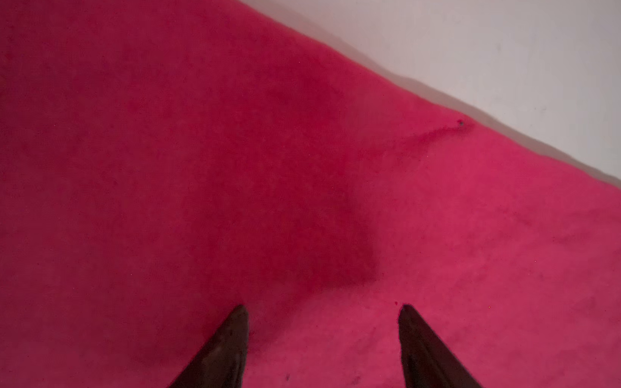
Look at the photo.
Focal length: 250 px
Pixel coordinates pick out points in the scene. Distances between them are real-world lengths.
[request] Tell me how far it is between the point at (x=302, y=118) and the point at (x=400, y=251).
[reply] distance from the point at (x=302, y=118) to the point at (x=400, y=251) is roughly 68mm
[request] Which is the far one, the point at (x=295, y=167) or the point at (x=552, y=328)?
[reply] Between the point at (x=295, y=167) and the point at (x=552, y=328), the greater distance from the camera belongs to the point at (x=552, y=328).
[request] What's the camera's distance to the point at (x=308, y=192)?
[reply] The point at (x=308, y=192) sits 102mm from the camera.
